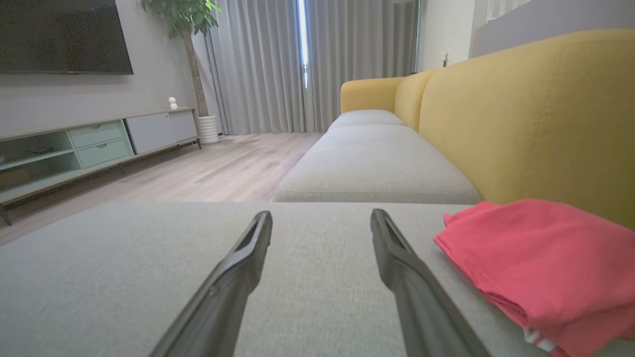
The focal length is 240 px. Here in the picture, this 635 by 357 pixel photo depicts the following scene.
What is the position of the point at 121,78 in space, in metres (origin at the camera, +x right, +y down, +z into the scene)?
(-1.894, -1.153, 2.278)

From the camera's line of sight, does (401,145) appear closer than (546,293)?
No

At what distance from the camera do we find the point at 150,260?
319 millimetres

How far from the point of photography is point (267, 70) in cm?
348.8

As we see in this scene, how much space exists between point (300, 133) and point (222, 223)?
3.400 m

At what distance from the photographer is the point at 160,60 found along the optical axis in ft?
8.975

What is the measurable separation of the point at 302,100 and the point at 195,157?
5.825 ft

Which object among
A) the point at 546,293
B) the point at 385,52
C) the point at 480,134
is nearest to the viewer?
the point at 546,293

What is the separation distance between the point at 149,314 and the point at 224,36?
4.147 m

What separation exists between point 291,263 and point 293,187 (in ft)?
1.285

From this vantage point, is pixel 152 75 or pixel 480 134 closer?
pixel 480 134

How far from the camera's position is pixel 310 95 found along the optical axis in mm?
3518

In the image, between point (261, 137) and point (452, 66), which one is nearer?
point (452, 66)

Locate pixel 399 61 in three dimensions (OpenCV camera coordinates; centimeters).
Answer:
(106.7, -178.8, 315.3)

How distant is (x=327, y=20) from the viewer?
3.113 meters

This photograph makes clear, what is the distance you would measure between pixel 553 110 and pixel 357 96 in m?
2.356

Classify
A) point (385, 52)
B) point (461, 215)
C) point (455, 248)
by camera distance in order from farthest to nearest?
point (385, 52), point (461, 215), point (455, 248)

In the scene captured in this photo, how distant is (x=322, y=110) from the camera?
3565 mm

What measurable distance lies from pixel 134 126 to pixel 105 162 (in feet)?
1.320

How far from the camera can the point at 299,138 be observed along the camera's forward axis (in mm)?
3244

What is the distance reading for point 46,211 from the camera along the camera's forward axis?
1.483m

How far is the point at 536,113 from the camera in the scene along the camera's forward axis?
46.7cm

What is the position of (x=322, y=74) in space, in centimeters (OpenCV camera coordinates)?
(6.8, -172.6, 338.1)
